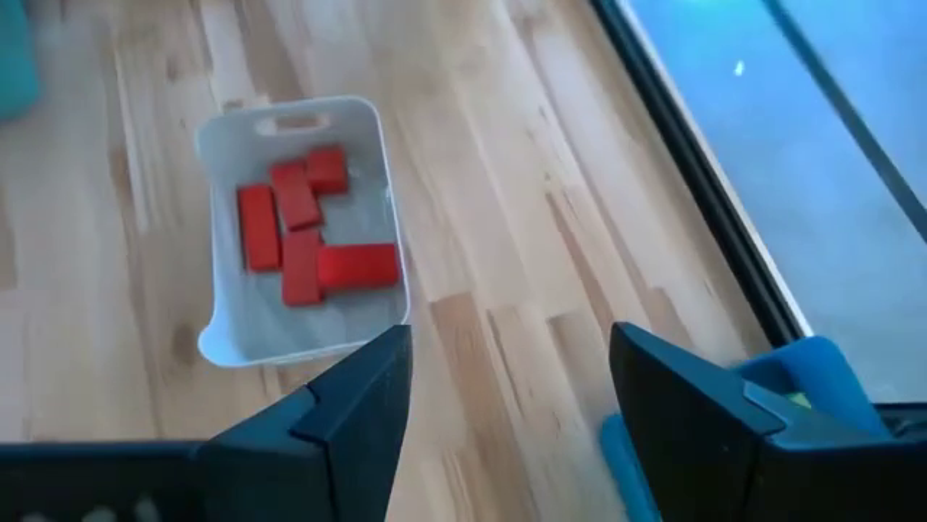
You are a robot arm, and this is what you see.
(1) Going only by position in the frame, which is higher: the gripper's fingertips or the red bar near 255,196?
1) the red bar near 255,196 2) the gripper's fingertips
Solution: 1
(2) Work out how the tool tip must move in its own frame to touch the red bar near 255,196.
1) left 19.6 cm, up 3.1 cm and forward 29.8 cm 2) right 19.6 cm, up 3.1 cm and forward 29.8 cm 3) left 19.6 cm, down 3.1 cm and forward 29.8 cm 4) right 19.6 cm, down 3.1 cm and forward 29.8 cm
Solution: 3
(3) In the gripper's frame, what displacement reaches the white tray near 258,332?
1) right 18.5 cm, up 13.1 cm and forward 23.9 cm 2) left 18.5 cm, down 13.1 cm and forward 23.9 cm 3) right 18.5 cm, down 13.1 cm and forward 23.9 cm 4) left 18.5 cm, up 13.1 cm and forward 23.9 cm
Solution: 2
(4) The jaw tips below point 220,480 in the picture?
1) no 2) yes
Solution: 1
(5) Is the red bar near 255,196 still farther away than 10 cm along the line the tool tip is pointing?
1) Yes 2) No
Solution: 1
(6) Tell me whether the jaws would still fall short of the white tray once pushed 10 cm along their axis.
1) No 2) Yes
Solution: 2
